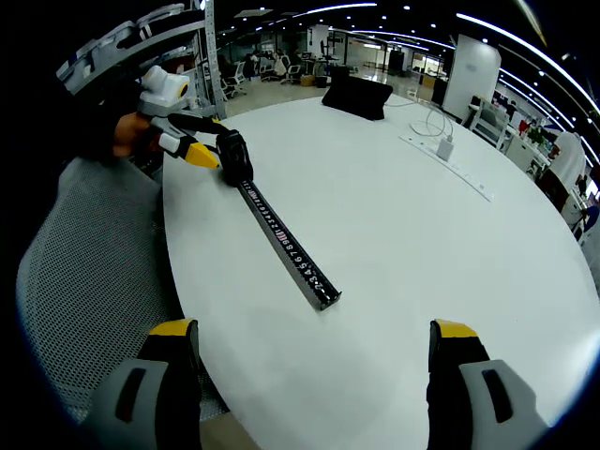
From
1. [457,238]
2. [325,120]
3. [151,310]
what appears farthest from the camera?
[325,120]

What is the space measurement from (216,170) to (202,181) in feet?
0.13

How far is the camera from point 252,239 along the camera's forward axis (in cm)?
25.5

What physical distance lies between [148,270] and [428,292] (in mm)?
377

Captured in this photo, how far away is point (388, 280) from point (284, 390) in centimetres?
16.5

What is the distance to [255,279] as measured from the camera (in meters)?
0.22

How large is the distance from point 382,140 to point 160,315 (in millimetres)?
561

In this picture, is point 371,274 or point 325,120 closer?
point 371,274

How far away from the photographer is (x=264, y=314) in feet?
0.64

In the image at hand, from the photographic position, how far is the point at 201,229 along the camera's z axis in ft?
0.88

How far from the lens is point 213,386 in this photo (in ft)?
0.47

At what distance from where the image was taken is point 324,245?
0.25 meters

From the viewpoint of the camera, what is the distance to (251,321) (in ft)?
0.62

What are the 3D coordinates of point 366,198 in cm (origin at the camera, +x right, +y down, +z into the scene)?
(9.1, -5.1, 30.1)

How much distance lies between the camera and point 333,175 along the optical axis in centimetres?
33.7

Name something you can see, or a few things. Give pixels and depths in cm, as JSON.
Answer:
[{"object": "case", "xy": [232, 155], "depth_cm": 29.0}, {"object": "blade", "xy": [286, 244], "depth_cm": 23.6}]

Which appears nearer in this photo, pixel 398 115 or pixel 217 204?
pixel 217 204

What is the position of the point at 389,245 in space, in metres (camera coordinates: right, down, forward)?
(0.107, 0.019, 0.246)
